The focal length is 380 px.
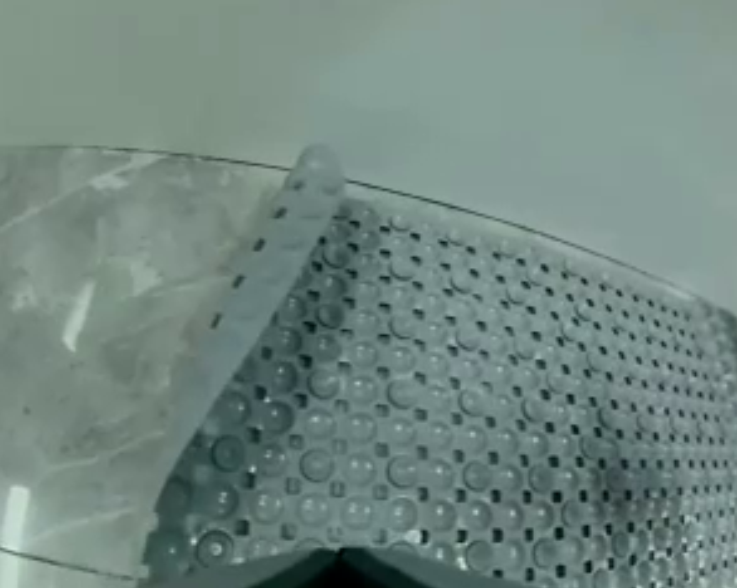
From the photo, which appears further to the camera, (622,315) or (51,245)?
(622,315)

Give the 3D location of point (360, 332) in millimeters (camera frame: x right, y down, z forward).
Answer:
(-5, 29, 282)

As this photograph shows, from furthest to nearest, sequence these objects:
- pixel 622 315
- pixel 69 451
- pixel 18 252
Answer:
pixel 622 315
pixel 18 252
pixel 69 451

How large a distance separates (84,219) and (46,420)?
172 mm

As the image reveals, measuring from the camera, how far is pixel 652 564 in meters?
0.231

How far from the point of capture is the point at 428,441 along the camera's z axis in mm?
247

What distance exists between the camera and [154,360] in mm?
232

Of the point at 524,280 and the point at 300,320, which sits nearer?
the point at 300,320

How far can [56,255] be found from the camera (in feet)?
0.828

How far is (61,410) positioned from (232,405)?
0.385 feet

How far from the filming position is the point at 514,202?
14.90 inches

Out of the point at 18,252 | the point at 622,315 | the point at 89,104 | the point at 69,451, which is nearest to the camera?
the point at 69,451

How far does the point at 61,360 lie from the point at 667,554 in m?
0.511

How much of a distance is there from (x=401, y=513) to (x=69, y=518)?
0.210 metres

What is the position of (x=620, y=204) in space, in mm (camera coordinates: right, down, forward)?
(258, -100, 365)

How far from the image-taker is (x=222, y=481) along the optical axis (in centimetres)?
19.9

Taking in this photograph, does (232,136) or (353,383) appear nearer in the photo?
(353,383)

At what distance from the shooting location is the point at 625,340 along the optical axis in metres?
0.360

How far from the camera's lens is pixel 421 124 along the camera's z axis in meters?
0.319

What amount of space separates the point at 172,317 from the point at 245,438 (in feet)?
0.340

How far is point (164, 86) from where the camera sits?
282 mm

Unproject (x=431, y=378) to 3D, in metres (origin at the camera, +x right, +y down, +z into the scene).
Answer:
(0.047, 0.061, 0.276)

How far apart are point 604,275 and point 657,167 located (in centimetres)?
13.3
